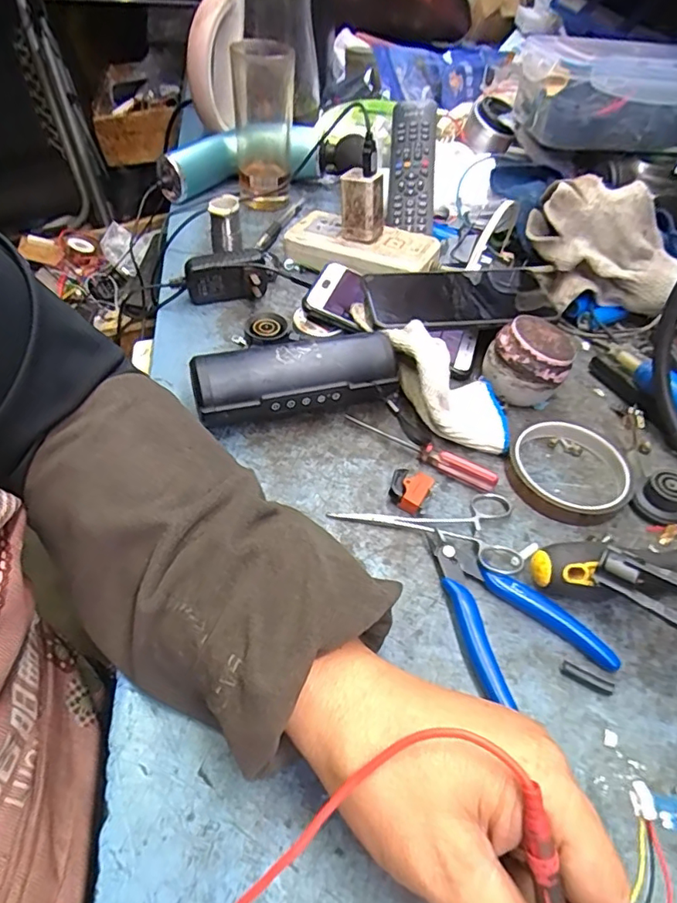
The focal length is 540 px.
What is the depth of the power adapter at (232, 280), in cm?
50.2
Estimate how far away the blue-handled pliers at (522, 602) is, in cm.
32.6
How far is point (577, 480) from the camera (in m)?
0.388
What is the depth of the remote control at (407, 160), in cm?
59.9
